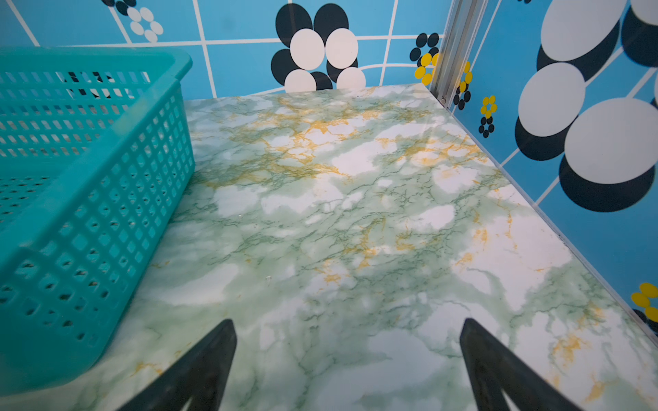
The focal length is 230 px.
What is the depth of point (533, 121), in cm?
31.8
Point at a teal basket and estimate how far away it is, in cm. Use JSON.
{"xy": [97, 161], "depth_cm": 11.8}
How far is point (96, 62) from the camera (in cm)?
22.2
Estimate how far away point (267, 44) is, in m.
0.371
